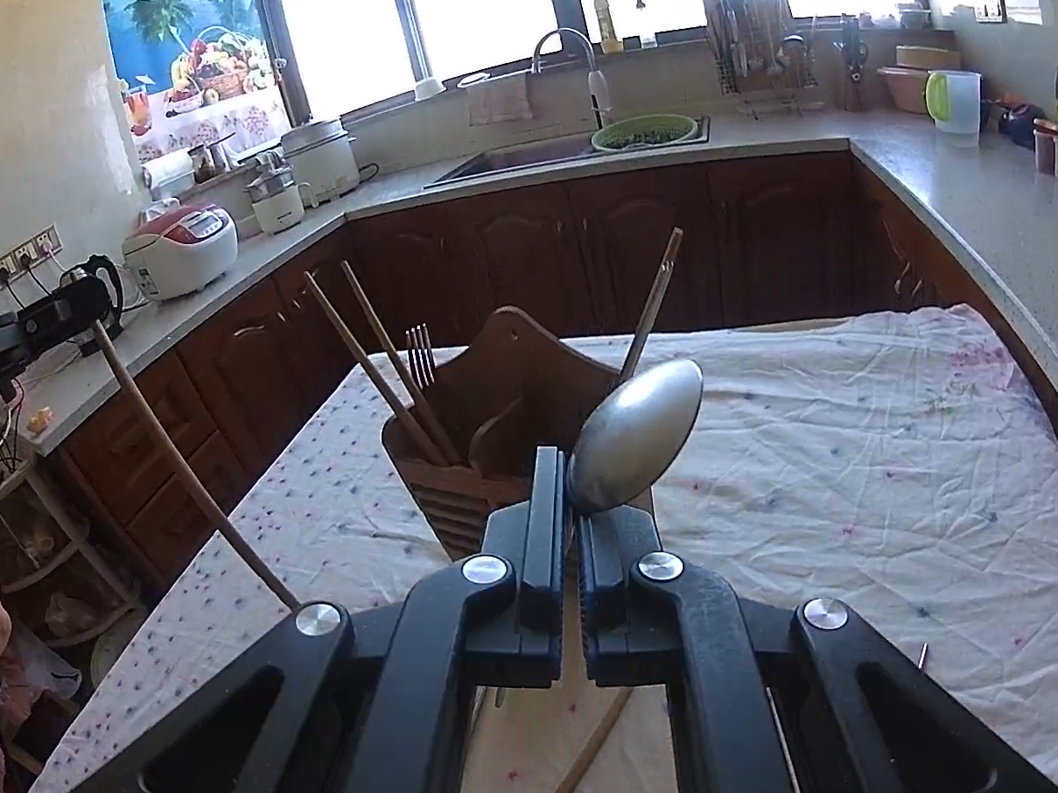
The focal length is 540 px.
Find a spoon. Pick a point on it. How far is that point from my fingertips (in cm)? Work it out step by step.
Where the fingertips would meet: at (565, 472), depth ≈ 12.9 cm
Spoon: at (634, 435), depth ≈ 10.0 cm
Ahead = object depth − fingertip depth = 10.0 − 12.9 = -2.9 cm
Right of the fingertips ≈ 1.3 cm
Down from the fingertips ≈ -1.5 cm
Total distance = √(ahead² + right² + down²) = √((-2.9)² + 1.3² + (-1.5)²) = 3.5 cm
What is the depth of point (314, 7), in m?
1.956
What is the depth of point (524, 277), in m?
1.508
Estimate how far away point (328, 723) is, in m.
0.051
